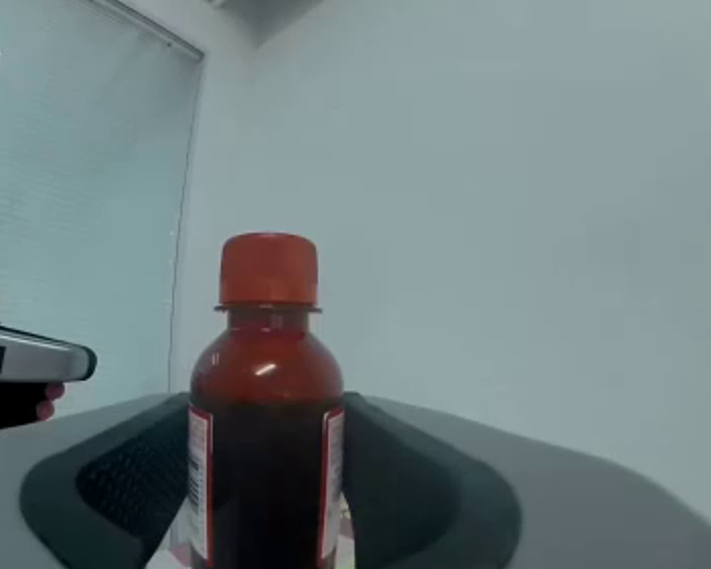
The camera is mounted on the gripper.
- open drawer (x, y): Not in the image.
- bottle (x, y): (264, 434)
